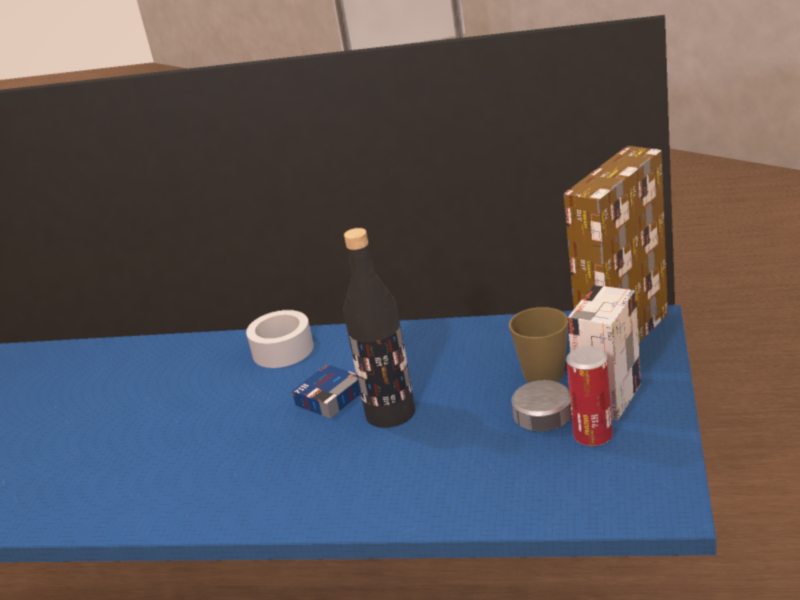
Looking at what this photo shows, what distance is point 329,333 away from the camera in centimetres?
181.4

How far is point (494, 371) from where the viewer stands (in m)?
1.634

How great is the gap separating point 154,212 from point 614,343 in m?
1.133

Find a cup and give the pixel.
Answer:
(540,350)

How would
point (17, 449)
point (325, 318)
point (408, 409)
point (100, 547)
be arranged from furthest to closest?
point (325, 318) > point (17, 449) > point (408, 409) > point (100, 547)

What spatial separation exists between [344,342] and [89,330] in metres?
0.845

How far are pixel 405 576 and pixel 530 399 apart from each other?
89.5cm

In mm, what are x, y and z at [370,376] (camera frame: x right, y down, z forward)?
(-42, 109, 1508)

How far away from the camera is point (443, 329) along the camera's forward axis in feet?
5.795

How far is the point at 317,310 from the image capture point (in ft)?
7.391

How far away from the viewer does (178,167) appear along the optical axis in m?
2.129

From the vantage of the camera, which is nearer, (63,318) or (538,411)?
(538,411)

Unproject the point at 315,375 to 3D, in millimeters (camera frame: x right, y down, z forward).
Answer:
(-132, 118, 1650)

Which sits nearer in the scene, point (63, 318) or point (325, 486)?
point (325, 486)

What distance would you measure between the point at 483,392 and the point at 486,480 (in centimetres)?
20.6

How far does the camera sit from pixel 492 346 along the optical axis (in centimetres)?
169.7

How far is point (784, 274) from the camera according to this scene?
10.095 feet

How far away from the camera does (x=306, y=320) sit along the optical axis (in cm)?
176.7
